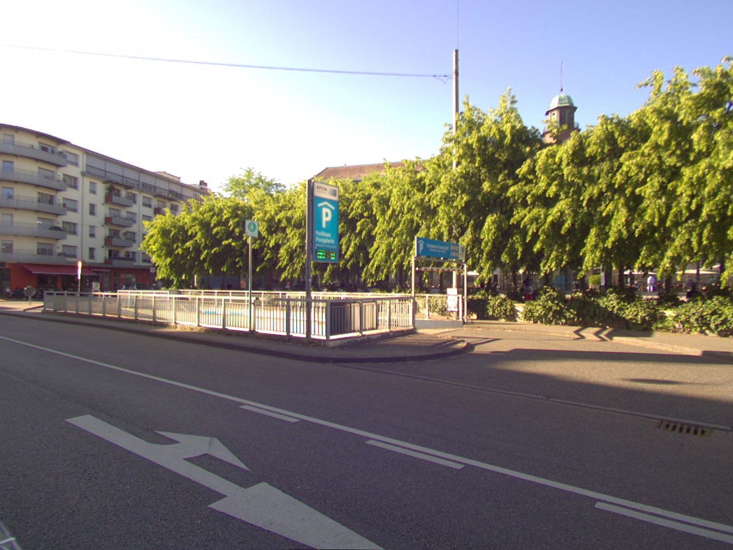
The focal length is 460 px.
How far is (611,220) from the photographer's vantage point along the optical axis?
14.6 m

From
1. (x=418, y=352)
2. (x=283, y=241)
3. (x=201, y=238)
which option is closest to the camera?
(x=418, y=352)

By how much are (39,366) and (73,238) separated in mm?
55531

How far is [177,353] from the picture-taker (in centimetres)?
1029

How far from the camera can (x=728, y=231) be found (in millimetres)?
12403

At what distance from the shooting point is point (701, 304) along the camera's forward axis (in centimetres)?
1333

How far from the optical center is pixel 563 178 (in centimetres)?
1515

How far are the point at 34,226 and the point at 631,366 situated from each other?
58.6m

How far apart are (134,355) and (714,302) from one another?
1475 cm

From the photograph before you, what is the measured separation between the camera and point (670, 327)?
13.6 m

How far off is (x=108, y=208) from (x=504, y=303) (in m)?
59.1

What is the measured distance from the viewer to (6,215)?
153ft

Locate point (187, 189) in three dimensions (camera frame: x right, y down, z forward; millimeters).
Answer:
(-31163, -14358, 77116)

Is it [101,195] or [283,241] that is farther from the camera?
[101,195]

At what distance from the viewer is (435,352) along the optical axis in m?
9.92

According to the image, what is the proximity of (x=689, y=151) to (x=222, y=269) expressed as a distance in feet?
85.6

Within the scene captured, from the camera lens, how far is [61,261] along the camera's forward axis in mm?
50857

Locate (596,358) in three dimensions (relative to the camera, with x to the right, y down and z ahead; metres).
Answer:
(4.73, 1.67, 9.85)

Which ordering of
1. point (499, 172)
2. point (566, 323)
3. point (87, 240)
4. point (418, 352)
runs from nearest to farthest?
point (418, 352) < point (566, 323) < point (499, 172) < point (87, 240)

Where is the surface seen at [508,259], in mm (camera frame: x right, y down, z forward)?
(4993, -528, 16618)

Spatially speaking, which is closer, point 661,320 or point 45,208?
point 661,320

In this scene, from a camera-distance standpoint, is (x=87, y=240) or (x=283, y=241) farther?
(x=87, y=240)

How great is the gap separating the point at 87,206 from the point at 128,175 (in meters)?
9.02
